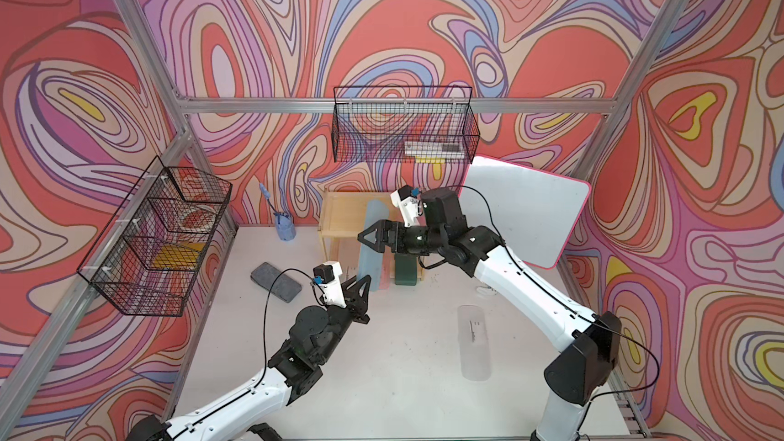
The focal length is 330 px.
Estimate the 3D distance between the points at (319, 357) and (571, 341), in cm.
41.0
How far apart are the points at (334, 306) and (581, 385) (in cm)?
43.1
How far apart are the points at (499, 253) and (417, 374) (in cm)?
46.4
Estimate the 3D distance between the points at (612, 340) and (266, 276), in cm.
89.5
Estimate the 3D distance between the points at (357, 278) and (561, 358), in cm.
41.3
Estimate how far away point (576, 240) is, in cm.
113.1
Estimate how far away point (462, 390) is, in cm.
87.7
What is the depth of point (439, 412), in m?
0.826
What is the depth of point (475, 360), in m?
0.910
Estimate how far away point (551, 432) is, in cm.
61.9
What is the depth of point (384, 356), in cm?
91.5
